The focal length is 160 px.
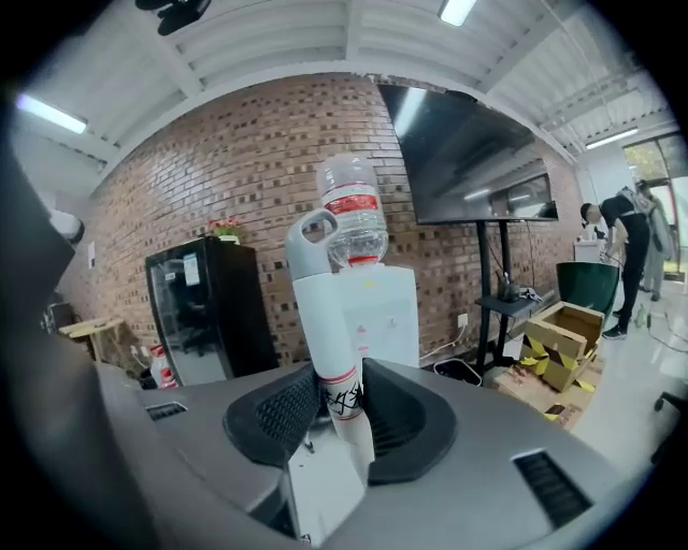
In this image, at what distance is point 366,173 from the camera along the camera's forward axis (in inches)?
21.83

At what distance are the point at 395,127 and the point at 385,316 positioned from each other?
749mm

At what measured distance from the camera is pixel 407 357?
1.818 ft

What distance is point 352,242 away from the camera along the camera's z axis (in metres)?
0.569

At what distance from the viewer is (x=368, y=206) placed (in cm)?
54.6

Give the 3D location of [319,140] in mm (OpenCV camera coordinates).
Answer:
(-137, -857, 867)

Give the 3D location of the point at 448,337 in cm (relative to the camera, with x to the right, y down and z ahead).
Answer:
(78.9, 47.2, 102.0)

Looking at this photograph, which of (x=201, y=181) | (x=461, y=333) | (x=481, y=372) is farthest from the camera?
(x=461, y=333)

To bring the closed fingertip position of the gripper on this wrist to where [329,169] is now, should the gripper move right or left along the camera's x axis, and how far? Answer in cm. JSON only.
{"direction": "left", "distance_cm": 3.8}

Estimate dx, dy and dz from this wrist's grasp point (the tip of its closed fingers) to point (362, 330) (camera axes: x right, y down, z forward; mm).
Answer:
(80, 138, 419)

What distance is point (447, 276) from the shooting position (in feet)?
3.220

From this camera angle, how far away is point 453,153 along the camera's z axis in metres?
0.531

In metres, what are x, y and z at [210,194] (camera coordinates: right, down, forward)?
(-0.866, -0.521, 0.841)

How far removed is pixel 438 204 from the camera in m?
0.546

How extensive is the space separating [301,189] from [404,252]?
2.381 feet

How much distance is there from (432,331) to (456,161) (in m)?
1.012

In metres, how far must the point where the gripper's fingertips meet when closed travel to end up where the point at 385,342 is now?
0.498

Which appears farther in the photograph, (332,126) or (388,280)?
(332,126)

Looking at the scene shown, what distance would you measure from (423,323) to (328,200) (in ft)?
3.108

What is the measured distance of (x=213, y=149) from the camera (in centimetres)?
81.4

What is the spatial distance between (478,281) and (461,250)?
0.298 meters

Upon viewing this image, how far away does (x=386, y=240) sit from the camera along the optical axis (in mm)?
603

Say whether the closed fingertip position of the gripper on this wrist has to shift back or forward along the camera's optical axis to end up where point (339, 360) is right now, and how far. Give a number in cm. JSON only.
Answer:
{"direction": "back", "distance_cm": 2.2}

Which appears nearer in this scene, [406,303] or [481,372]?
[406,303]

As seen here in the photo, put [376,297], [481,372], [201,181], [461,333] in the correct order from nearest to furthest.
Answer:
[376,297] → [481,372] → [201,181] → [461,333]

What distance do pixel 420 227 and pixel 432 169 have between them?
451mm

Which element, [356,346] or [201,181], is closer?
[356,346]
